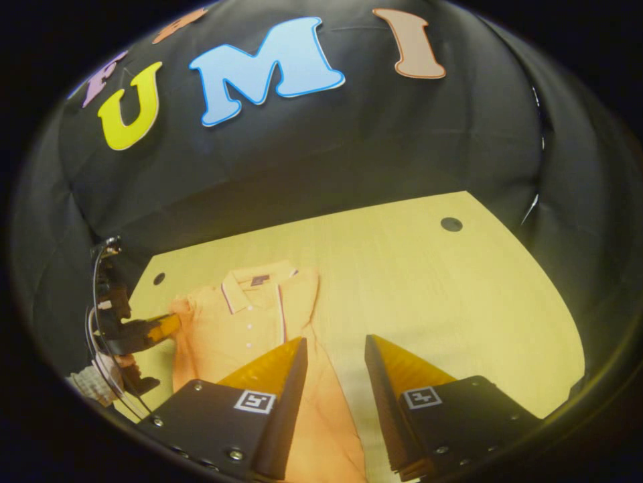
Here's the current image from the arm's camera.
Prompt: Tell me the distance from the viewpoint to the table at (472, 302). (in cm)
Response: 28.9cm, roughly.

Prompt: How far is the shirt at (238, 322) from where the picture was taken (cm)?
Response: It's roughly 37.2cm from the lens.

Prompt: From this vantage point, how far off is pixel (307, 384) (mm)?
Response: 255mm from the camera.

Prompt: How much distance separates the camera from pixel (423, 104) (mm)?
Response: That's 397mm.

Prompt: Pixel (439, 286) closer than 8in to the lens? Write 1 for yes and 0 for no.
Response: 0

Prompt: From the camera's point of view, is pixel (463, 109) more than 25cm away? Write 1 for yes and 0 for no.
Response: 1

